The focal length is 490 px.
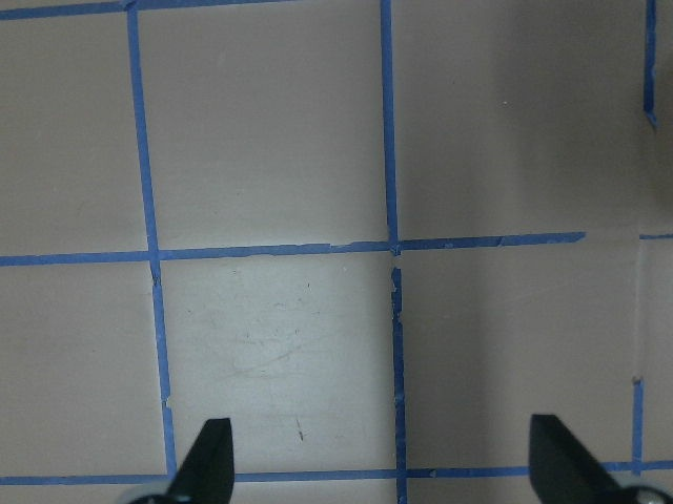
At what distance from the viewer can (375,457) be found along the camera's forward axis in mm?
505

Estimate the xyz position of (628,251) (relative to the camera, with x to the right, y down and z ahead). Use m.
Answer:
(0.281, -0.002, 0.473)

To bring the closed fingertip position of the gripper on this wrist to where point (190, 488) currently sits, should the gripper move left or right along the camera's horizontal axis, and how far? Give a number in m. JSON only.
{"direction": "left", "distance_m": 0.046}

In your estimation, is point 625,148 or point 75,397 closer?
point 625,148

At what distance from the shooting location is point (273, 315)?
0.490m

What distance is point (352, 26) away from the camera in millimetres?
455

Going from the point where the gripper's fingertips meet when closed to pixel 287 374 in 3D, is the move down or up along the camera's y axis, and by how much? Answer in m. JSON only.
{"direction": "down", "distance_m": 0.065}

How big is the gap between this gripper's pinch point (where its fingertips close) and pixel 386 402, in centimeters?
35.2

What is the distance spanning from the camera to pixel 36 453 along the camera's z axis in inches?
20.22

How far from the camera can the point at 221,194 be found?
47.7 cm

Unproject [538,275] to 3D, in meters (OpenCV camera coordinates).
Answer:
(0.196, 0.021, 0.478)

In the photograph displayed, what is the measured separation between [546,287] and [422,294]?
0.399 ft

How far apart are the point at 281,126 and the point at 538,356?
1.119ft

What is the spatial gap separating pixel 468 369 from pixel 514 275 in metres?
0.105

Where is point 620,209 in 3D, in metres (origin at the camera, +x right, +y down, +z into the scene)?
(0.271, -0.043, 0.469)

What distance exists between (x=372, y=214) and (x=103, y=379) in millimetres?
324

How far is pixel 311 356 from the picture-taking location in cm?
49.4

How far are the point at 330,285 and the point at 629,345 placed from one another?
303 millimetres

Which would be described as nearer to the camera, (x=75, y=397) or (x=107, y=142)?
(x=107, y=142)

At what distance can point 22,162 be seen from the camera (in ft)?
1.567

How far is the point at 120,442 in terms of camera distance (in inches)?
20.07

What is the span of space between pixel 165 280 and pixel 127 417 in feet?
0.497

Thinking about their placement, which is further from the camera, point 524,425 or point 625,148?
point 524,425

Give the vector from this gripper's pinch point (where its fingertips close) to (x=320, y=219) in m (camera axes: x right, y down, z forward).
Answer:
(-0.031, -0.091, 0.317)

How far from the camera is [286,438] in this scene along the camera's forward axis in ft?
1.655
